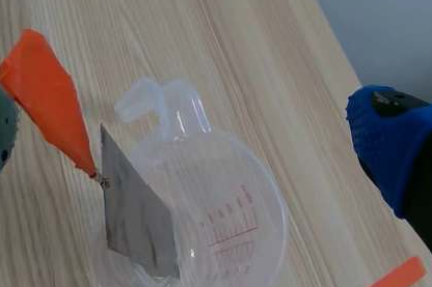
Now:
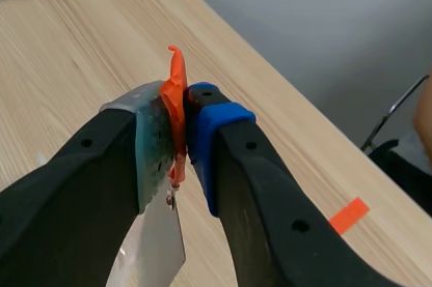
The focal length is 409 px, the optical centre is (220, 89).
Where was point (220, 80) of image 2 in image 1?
[306, 63]
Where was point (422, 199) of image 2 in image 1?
hidden
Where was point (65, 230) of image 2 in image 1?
on the gripper
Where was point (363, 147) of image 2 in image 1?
hidden
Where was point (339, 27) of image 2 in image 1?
[392, 54]
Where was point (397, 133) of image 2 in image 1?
hidden
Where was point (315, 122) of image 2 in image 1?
hidden
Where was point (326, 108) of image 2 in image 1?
hidden
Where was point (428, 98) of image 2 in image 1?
out of view
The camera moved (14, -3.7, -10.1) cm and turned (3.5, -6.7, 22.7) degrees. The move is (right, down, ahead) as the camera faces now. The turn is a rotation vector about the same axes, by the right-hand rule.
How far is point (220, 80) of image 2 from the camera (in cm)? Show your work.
Match in image 1: (306, 63)
Lens distortion: small
With the camera's turn undone = (306, 63) rotated by (-3.5, 6.7, -22.7) degrees = (343, 46)
Shift in x = 343 - 220 = 123 px
Pixels from centre = 343 - 220 = 123 px
Depth = (focal length * move right - pixels from centre * move ahead) / shift = (409 * 14 - 123 * (-10.1)) / 123 = (5726 - (-1242.3)) / 123 = 6968.3 / 123 = 56.7 cm
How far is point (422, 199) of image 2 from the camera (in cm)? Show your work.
Match in image 1: hidden, so can't triangulate
Estimated depth ~ 71.5 cm
